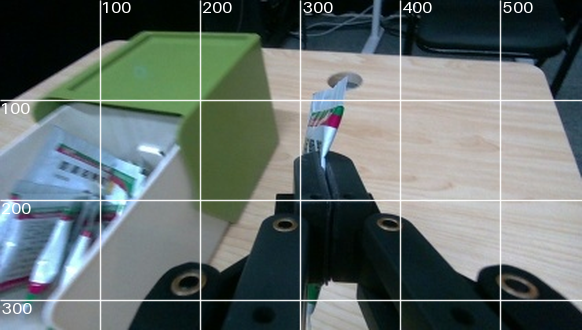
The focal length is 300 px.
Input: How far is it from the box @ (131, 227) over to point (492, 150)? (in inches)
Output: 13.2
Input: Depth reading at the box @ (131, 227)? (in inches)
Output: 6.5
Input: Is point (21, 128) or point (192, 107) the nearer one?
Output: point (192, 107)
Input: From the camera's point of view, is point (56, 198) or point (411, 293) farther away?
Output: point (56, 198)
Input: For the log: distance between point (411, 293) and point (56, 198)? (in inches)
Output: 10.3
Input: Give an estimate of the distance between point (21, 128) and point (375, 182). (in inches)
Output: 20.4
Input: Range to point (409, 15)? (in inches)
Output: 36.7
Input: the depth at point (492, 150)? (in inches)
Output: 12.1
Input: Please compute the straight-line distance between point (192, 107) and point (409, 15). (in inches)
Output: 37.8
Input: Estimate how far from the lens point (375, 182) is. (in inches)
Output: 11.7
